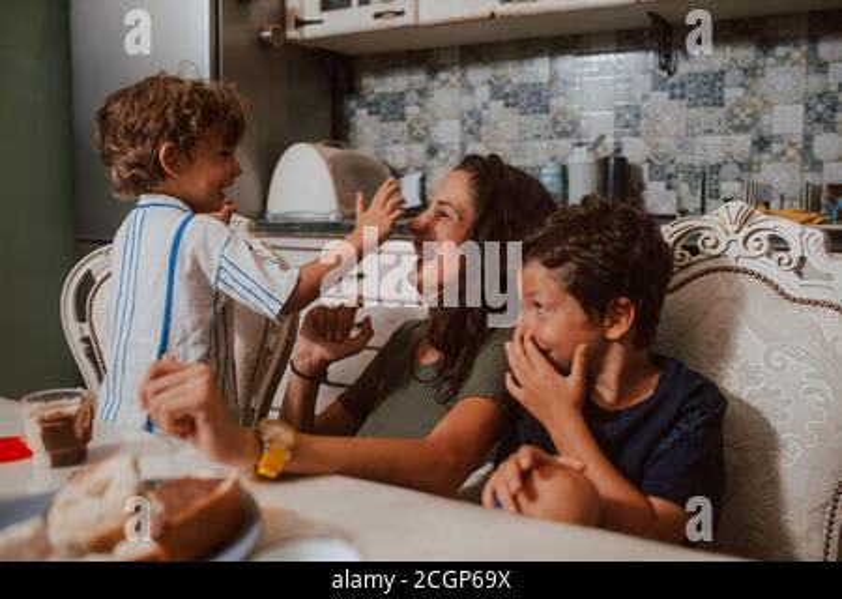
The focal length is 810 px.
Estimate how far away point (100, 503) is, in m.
0.63
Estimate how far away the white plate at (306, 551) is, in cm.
62.7
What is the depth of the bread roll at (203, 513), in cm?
62.0
